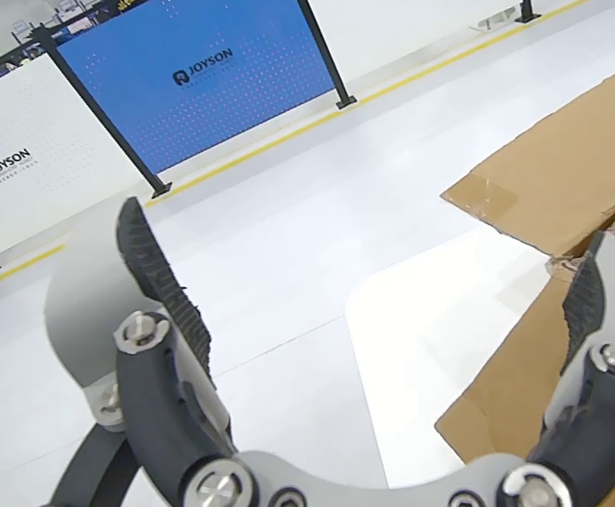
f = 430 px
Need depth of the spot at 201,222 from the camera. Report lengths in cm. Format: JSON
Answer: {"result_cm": 243.6}
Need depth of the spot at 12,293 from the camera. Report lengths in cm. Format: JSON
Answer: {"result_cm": 287.8}
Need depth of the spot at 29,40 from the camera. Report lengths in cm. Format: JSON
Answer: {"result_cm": 255.5}
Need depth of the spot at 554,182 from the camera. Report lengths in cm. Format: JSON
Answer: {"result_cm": 30.6}
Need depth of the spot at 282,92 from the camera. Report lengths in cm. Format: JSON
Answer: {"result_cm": 276.2}
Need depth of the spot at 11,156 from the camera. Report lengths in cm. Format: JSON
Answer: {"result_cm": 288.5}
